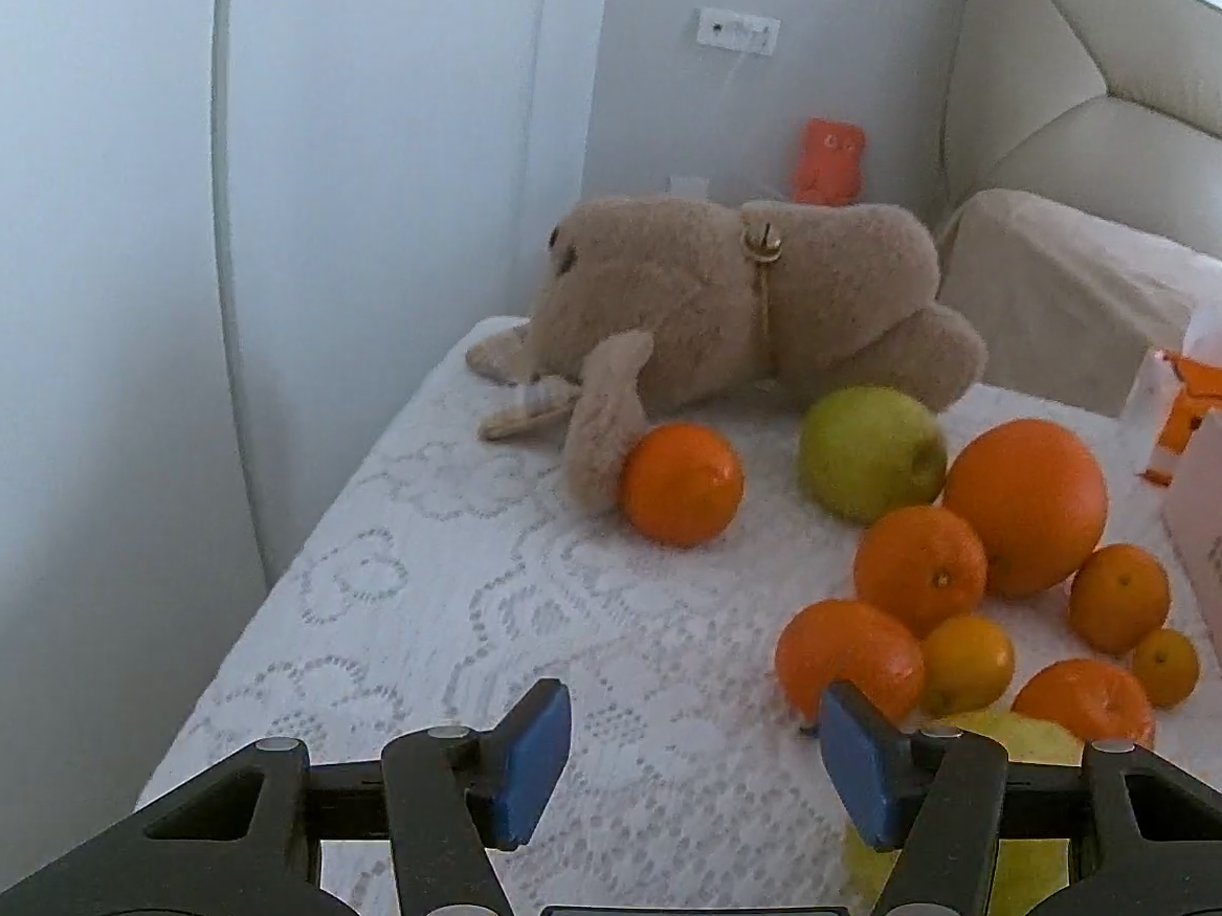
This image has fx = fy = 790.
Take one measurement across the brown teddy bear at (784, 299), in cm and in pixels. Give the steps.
Real span ~ 21.8 cm
Edges: (507, 382), (937, 254)
Apparent span = sqrt((937 - 507)**2 + (382 - 254)**2) = 449 px
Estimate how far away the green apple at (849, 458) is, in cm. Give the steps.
Real span ~ 6.2 cm
Edges: (799, 478), (938, 426)
Apparent span = sqrt((938 - 799)**2 + (478 - 426)**2) = 148 px
Depth = focal length * real span / apparent span = 790 * 6.2 / 148 = 33.1 cm
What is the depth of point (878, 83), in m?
1.434
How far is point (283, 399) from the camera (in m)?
0.607
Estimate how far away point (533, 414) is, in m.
0.334
